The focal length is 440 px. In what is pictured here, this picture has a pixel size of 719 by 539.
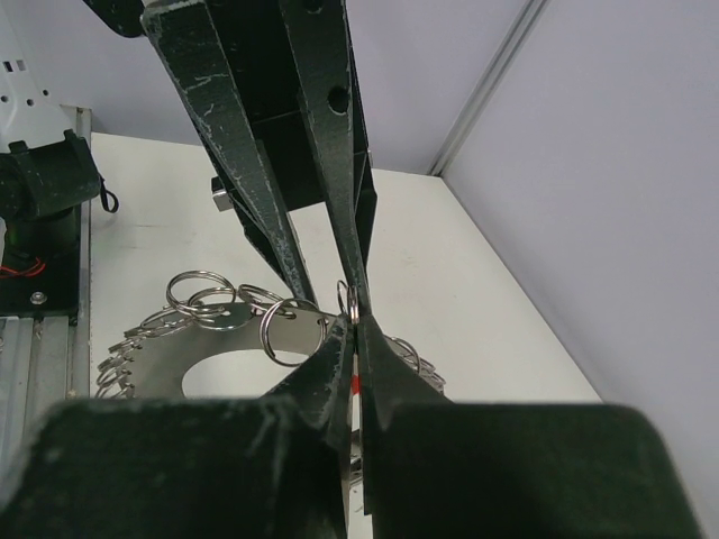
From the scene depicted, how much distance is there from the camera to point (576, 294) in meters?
0.749

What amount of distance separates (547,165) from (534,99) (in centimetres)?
13.6

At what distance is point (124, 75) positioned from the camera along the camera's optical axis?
2.227 ft

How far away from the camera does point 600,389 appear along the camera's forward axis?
2.333ft

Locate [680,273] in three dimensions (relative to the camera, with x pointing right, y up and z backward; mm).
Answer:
(454, -1, -616)

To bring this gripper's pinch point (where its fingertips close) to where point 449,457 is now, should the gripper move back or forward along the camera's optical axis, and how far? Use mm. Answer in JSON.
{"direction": "back", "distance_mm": 118}

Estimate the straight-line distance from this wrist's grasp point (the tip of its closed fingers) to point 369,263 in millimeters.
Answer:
554

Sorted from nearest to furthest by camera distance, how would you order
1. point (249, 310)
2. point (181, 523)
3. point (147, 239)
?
point (181, 523) → point (249, 310) → point (147, 239)

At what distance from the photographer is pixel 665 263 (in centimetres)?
63.1

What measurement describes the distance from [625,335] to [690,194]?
225 mm

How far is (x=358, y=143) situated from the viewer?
0.191 metres

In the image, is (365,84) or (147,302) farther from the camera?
(365,84)

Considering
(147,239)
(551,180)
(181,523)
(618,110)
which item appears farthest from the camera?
(551,180)

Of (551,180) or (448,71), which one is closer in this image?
(551,180)

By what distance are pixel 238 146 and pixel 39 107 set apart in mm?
356

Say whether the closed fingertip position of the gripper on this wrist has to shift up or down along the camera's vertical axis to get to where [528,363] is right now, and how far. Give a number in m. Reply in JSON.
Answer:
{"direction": "down", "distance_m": 0.125}

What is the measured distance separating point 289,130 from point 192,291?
402mm

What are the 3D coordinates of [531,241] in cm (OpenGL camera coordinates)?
(32.4, 5.8, -82.7)

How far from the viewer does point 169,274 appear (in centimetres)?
53.9

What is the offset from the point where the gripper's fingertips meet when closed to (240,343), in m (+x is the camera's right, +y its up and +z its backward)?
(-0.049, -0.012, -0.033)

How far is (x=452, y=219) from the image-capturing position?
2.940 ft

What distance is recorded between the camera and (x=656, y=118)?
641 mm

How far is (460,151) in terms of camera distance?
990 mm

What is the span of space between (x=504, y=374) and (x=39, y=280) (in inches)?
23.74

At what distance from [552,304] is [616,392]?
0.176 m

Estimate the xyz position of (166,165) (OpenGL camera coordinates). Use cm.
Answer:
(-30.2, 16.6, -67.5)

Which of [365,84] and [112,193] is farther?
[365,84]
